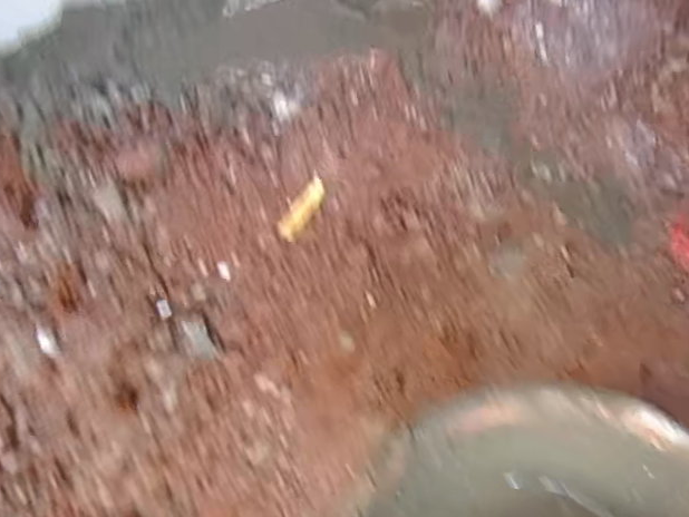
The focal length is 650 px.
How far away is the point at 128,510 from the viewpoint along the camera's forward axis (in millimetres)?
490

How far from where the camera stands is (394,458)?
343mm

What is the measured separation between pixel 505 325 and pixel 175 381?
269mm

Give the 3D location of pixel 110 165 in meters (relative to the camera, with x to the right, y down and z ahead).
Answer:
(-0.203, -0.081, 0.575)

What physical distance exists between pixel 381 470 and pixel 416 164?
307 mm

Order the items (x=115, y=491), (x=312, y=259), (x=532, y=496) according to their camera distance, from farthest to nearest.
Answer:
1. (x=312, y=259)
2. (x=115, y=491)
3. (x=532, y=496)

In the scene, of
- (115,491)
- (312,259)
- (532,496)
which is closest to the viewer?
(532,496)

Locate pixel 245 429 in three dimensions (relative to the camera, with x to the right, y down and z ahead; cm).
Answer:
(-7.6, 13.3, 50.1)

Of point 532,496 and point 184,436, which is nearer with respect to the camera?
point 532,496

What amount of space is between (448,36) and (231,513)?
1.470ft

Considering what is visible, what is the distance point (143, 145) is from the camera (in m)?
0.568

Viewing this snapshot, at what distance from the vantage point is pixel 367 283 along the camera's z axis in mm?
545

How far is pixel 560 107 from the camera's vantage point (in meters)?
0.586

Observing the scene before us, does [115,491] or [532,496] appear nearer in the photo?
[532,496]

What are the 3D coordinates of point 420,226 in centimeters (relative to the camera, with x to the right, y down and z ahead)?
(6.6, -2.7, 55.4)

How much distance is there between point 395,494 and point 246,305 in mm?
240

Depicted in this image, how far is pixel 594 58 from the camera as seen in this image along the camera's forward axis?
1.980 feet

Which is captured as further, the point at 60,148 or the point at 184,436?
the point at 60,148

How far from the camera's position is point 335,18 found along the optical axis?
375 mm

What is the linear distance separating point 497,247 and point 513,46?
0.193 metres

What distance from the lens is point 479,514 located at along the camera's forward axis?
385mm

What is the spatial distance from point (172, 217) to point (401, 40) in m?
0.287

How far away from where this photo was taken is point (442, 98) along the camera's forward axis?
23.00 inches
